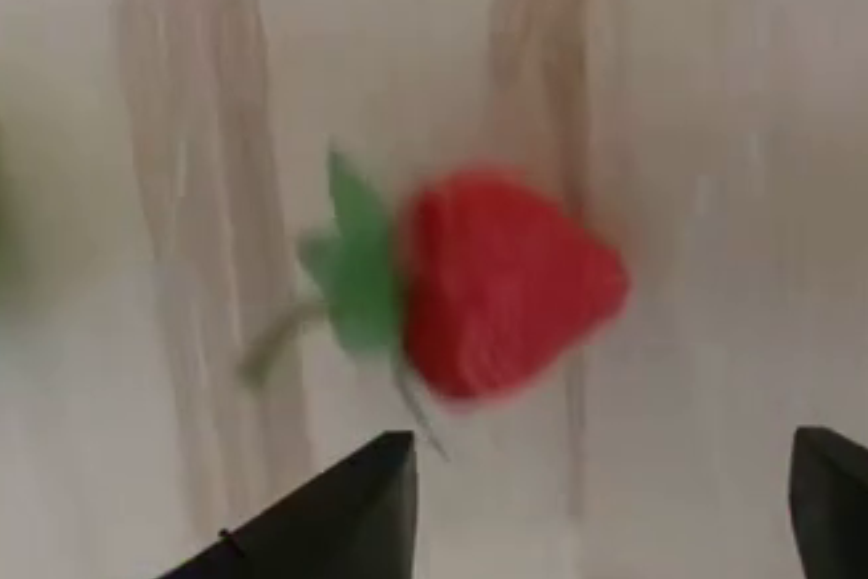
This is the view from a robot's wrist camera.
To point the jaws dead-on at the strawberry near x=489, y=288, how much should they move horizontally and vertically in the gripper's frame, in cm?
1.4 centimeters to the left and 2.0 centimeters up.
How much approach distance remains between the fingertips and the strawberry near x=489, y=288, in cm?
1.0 centimeters.
